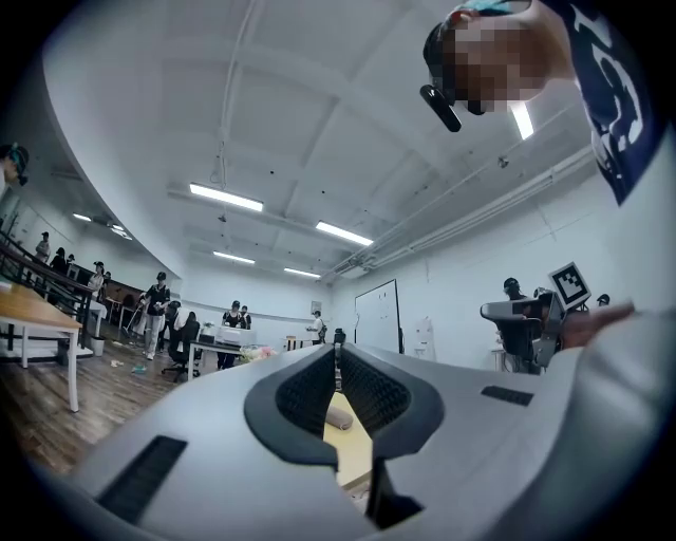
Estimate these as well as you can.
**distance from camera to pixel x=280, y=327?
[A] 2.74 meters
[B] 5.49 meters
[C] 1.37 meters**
B

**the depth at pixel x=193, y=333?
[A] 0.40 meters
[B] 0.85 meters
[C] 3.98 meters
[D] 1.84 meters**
D

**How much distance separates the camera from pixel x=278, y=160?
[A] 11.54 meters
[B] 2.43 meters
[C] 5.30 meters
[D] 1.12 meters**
B

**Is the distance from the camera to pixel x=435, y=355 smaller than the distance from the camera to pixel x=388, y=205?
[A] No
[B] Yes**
B

